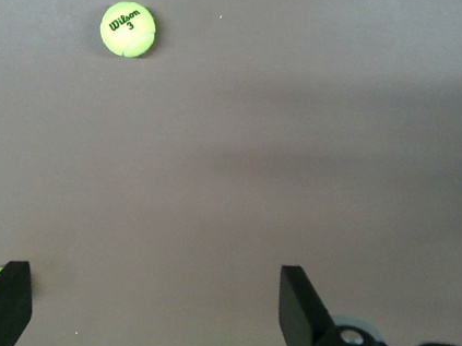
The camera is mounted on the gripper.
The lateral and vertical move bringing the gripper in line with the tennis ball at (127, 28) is 57 mm to the left and 152 mm up.
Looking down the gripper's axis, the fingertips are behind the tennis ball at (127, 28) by 359 mm.
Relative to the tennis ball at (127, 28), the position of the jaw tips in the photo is lower.
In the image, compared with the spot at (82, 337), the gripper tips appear higher.
